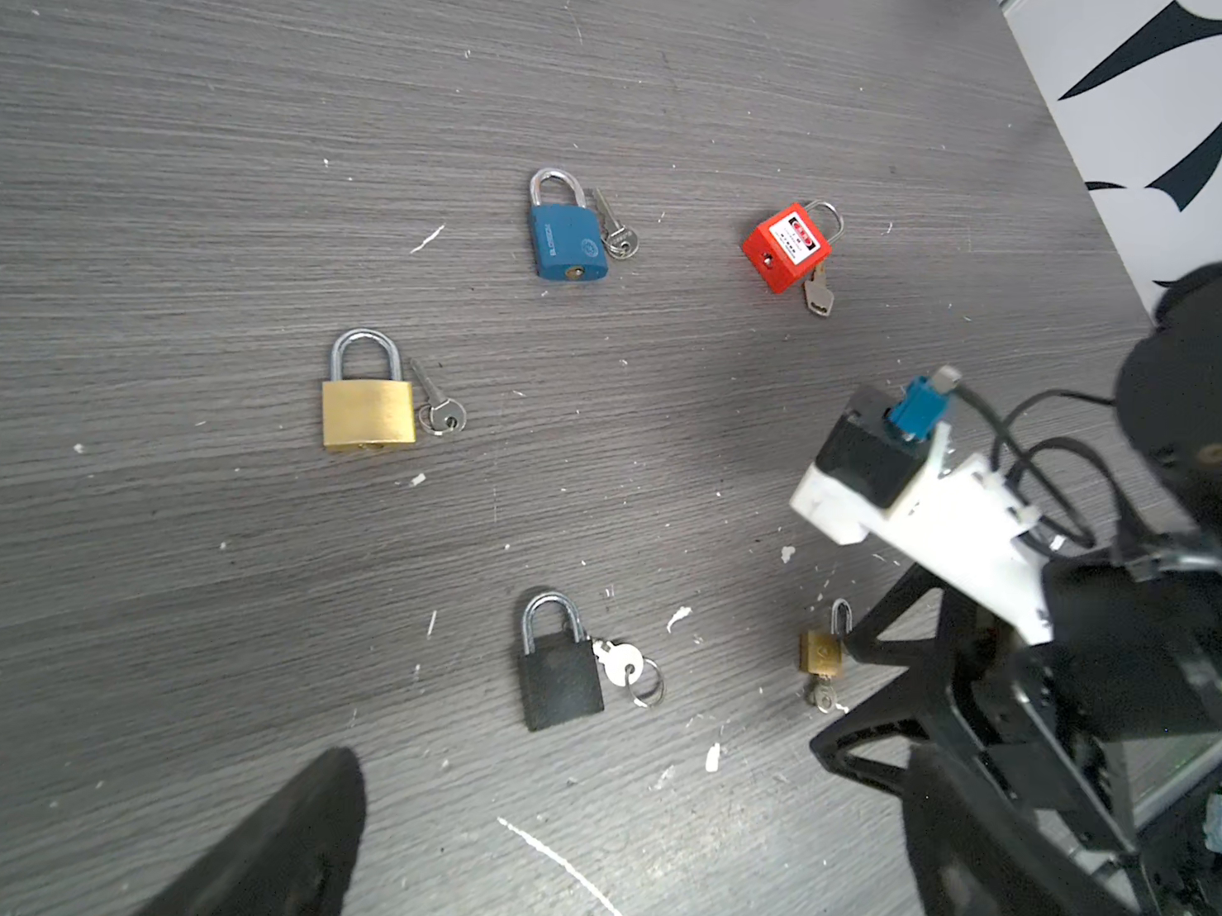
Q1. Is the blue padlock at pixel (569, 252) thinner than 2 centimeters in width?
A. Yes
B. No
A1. B. No

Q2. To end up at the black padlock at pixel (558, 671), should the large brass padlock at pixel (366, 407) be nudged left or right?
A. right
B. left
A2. A. right

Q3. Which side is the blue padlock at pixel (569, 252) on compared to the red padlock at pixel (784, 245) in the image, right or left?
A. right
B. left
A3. B. left

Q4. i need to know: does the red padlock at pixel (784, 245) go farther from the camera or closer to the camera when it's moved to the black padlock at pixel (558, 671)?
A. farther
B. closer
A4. B. closer

